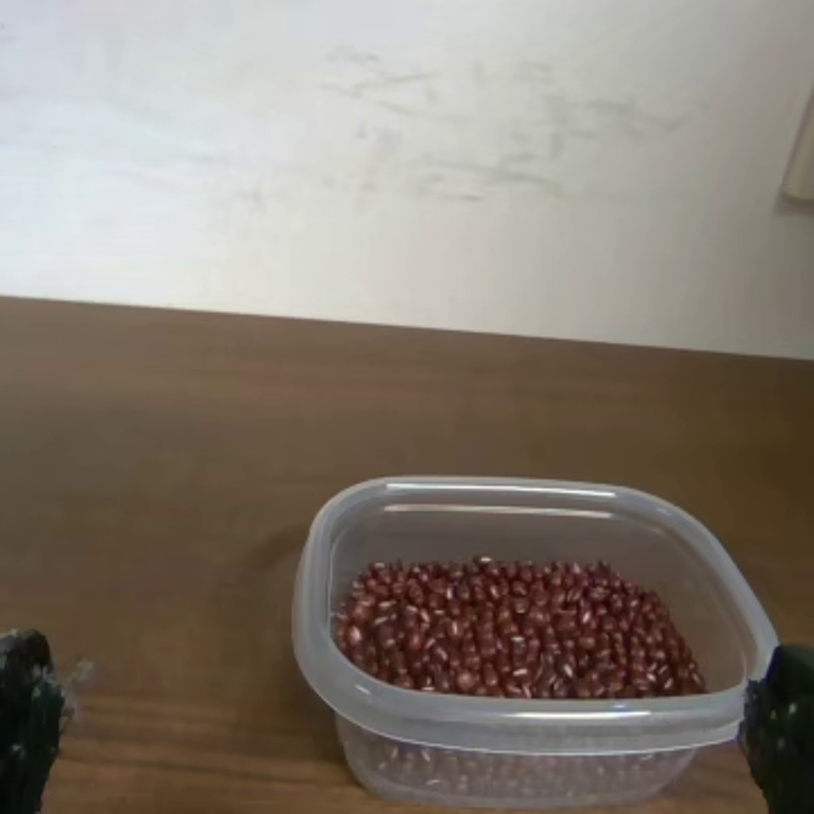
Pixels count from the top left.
1. fingertips to the container at <444, 749> under 2.8 inches? (yes/no)
no
